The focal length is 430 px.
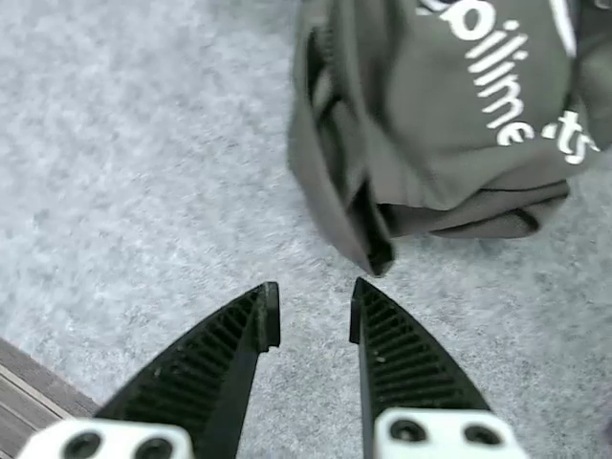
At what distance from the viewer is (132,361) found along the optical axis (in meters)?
0.25

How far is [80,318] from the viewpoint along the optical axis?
24.3cm

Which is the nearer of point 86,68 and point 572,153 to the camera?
point 572,153

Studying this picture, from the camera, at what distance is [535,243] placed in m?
0.22

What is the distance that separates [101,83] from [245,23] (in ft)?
0.24

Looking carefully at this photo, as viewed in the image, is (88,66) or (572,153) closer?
(572,153)

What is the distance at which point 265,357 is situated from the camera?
24.5 cm

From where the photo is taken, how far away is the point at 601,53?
0.585 feet

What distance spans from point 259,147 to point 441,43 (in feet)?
0.33

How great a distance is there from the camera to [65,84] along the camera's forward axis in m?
0.21

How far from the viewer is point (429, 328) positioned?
0.24 metres

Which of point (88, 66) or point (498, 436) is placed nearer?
point (498, 436)

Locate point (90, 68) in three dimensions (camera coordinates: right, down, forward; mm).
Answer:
(-96, -74, 205)

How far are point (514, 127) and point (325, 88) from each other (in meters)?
0.07

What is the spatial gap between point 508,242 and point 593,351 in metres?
0.08

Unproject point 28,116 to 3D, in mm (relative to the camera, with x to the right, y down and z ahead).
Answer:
(-130, -54, 213)

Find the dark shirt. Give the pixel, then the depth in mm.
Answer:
[449, 106], 154 mm

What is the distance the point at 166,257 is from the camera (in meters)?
0.23
